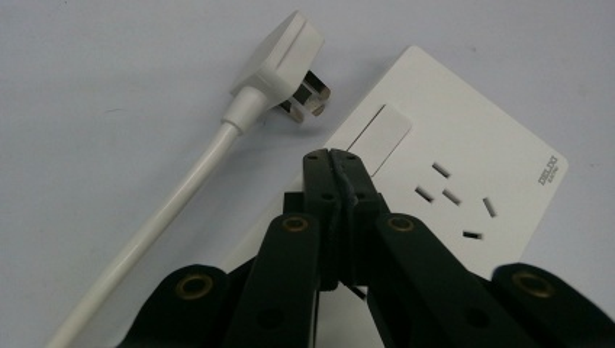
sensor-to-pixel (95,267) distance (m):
0.12
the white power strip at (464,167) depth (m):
0.13
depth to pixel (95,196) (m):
0.13
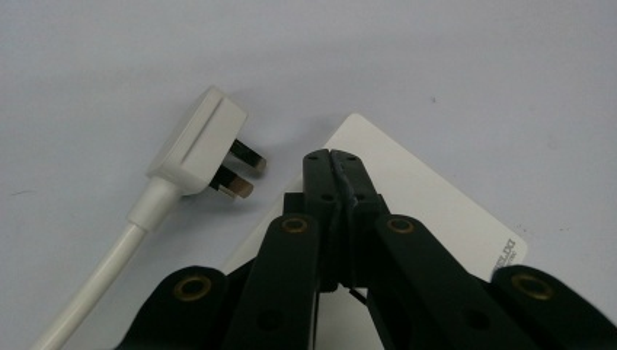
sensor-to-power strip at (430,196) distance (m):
0.12
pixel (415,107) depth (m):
0.16
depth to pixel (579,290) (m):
0.14
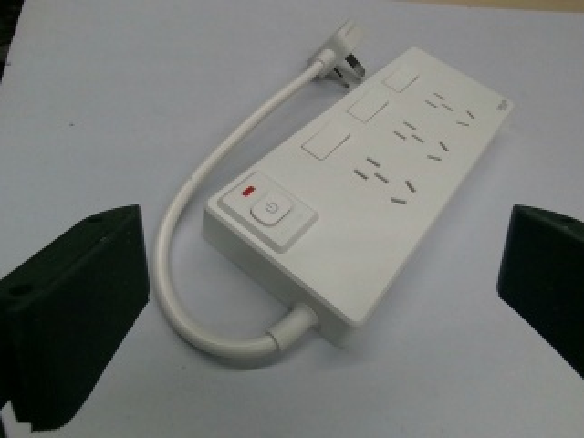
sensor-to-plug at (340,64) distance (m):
0.29
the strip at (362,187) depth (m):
0.20
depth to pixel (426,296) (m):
0.20
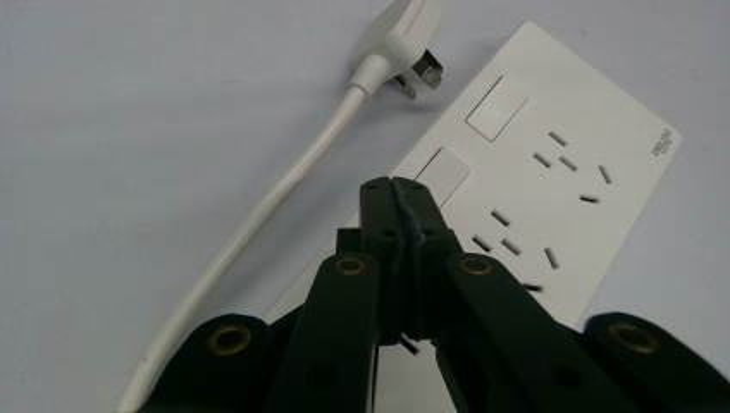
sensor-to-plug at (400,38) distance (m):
0.14
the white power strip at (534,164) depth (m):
0.15
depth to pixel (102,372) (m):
0.13
